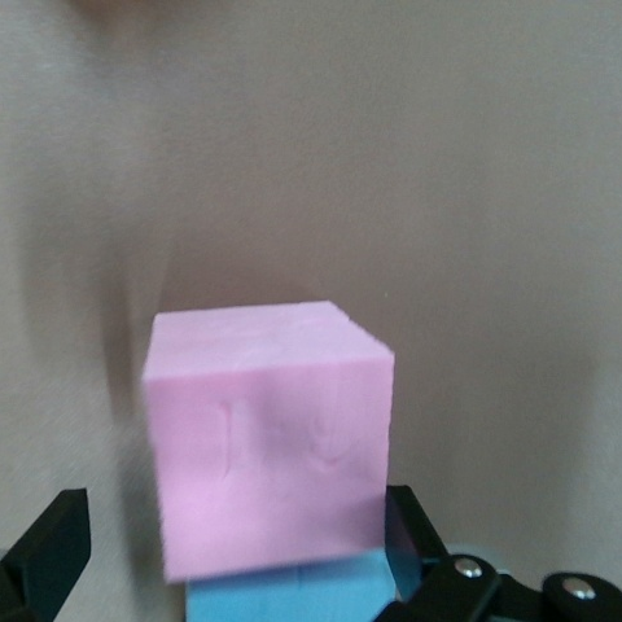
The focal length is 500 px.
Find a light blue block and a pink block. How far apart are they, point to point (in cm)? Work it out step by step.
Light blue block: at (342, 590), depth ≈ 14.6 cm
Pink block: at (268, 398), depth ≈ 12.0 cm
Offset across the image ≈ 6.5 cm
Depth offset = 14.6 - 12.0 = 2.6 cm
Distance = sqrt(offset across the image^2 + depth offset^2) = sqrt(6.5^2 + 2.6^2) = 7.0 cm
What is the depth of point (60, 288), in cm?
16.3
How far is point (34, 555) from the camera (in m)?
0.114
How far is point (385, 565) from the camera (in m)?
0.148
